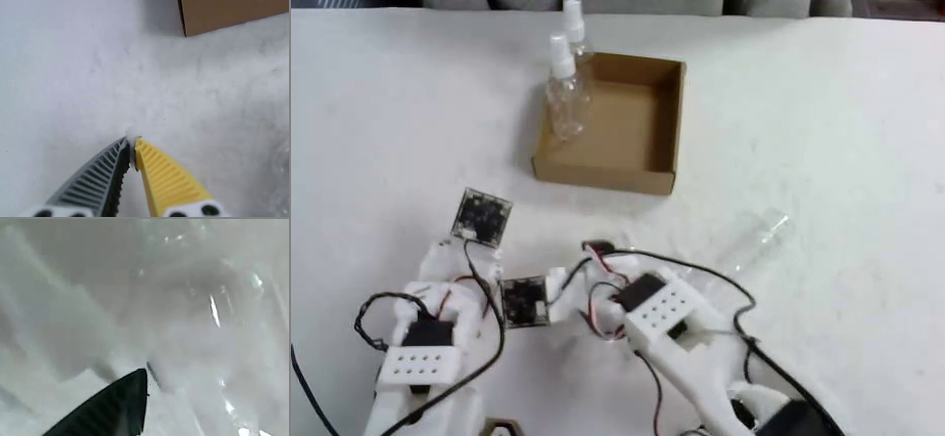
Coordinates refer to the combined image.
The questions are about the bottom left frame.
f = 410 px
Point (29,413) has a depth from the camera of 13.5 cm.
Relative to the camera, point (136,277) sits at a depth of 13.5 cm.
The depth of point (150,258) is 13.5 cm.
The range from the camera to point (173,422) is 14.9 cm.
